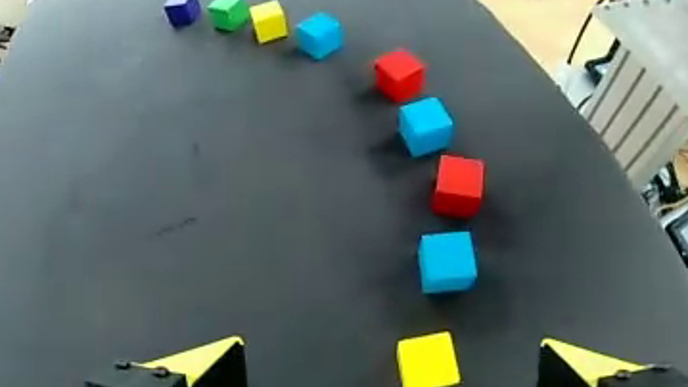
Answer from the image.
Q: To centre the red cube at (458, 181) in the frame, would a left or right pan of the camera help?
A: right
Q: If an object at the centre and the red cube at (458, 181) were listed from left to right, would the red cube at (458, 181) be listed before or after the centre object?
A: after
